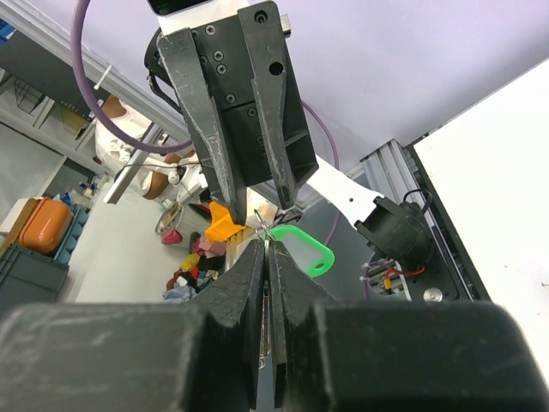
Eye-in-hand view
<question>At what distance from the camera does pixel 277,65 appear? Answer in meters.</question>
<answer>0.19 m from the camera.</answer>
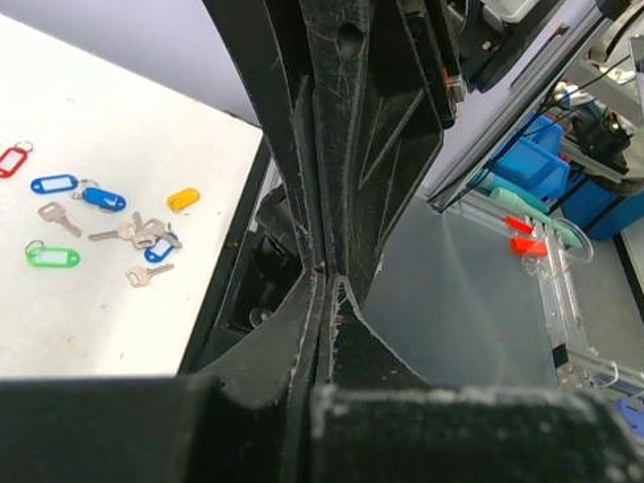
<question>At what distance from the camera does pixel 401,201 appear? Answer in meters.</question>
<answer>0.18 m from the camera.</answer>
